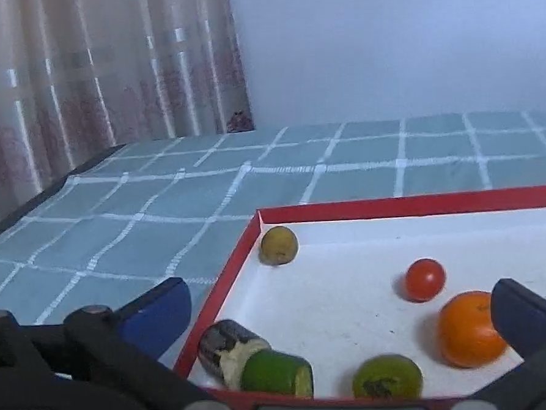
Width-wise, the red tomato comes in at 26 mm.
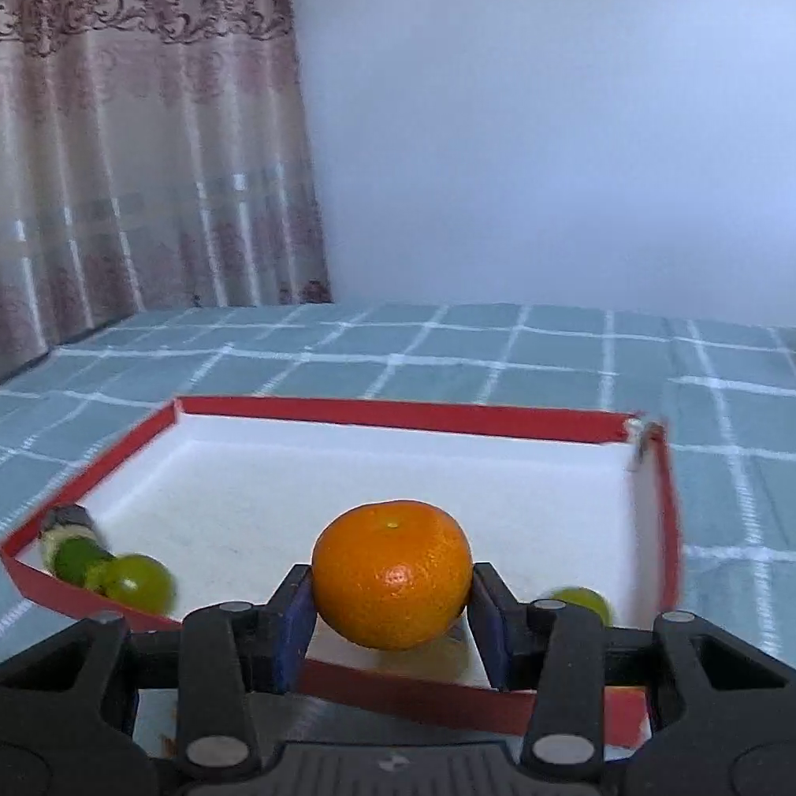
Width-wise, the orange mandarin comes in at 35 mm.
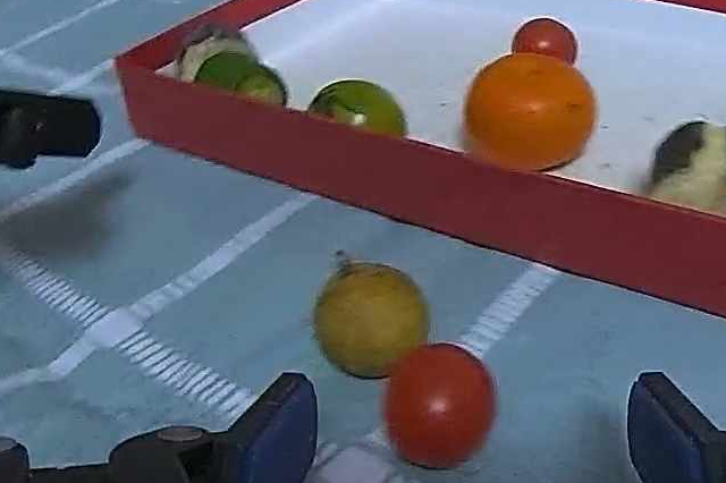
Width-wise, the loose red tomato comes in at 25 mm.
